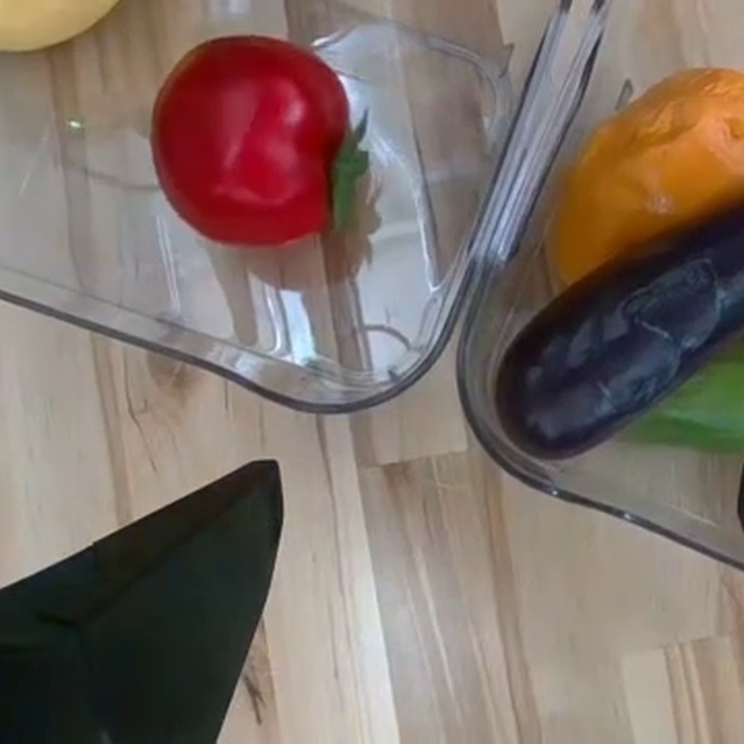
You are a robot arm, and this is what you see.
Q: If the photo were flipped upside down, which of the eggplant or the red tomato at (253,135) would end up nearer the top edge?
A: The eggplant
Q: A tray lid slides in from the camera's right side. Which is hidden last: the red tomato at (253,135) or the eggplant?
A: The red tomato
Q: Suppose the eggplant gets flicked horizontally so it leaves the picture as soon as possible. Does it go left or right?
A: Right
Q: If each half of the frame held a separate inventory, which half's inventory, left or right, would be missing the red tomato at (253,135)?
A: Right
